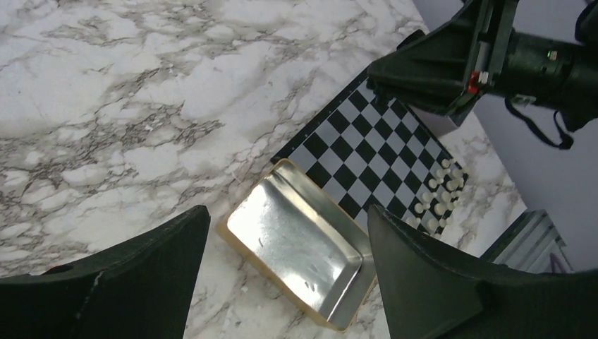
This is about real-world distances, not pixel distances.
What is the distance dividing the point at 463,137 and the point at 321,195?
41.2cm

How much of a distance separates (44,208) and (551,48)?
19.13 inches

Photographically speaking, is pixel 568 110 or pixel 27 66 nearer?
pixel 568 110

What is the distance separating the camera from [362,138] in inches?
19.19

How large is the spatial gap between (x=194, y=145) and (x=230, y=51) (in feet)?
0.524

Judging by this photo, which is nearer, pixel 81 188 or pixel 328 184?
pixel 81 188

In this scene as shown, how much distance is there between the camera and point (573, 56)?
249 millimetres

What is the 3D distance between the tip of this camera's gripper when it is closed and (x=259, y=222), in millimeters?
246

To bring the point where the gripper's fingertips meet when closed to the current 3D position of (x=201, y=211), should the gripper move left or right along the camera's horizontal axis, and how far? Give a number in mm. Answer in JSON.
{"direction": "left", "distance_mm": 38}

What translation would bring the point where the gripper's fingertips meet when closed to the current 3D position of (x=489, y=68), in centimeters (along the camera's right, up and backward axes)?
(15.8, 10.3, -9.5)

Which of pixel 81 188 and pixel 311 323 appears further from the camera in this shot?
pixel 311 323

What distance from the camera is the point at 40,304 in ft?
0.171

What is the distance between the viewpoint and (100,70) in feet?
1.176

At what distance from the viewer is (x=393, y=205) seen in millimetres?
475

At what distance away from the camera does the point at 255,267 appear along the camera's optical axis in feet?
1.193

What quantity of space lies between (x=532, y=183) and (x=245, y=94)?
0.658m

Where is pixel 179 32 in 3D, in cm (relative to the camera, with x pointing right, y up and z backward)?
(-16.9, 19.4, -41.8)

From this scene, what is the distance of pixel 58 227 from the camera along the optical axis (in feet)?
0.979

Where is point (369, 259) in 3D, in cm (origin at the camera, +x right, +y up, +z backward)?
(9.3, -11.8, -41.6)

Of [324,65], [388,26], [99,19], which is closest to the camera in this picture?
[99,19]

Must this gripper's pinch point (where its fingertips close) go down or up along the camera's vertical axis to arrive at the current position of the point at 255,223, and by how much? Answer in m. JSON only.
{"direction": "down", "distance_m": 0.044}

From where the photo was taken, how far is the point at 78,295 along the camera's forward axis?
6.1 centimetres

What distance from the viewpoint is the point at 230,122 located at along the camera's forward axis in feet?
1.355

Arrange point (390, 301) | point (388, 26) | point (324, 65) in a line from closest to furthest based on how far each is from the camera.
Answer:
point (390, 301) → point (324, 65) → point (388, 26)

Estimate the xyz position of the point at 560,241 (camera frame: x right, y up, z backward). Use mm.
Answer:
(575, -151, -672)

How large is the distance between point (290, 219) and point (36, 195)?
27.3cm

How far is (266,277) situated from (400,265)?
28.9 centimetres
